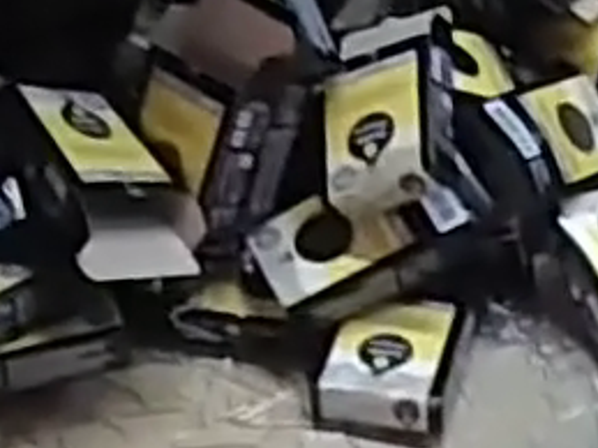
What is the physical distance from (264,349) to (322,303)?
3.8 centimetres

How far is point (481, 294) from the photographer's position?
616 millimetres

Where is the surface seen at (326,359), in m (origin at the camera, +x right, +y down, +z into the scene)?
(0.012, 0.056, 0.573)

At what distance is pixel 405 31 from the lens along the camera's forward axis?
0.606 m

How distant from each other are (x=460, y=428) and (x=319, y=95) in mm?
153

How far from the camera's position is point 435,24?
0.598m

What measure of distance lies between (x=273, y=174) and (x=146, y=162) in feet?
0.175

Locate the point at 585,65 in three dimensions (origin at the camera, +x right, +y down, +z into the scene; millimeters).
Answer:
(139, -77, 660)

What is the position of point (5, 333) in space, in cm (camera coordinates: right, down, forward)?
(-11.4, 4.3, 54.3)

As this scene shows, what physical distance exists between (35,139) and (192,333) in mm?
111

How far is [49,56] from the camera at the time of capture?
0.619 metres

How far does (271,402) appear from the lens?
0.581 m

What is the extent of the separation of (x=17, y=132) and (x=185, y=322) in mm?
110

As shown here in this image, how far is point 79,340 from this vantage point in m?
0.555

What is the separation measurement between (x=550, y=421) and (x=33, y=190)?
0.754ft

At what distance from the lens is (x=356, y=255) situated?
1.906 ft

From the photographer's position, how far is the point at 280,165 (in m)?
0.582

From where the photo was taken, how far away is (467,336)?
60.4 cm
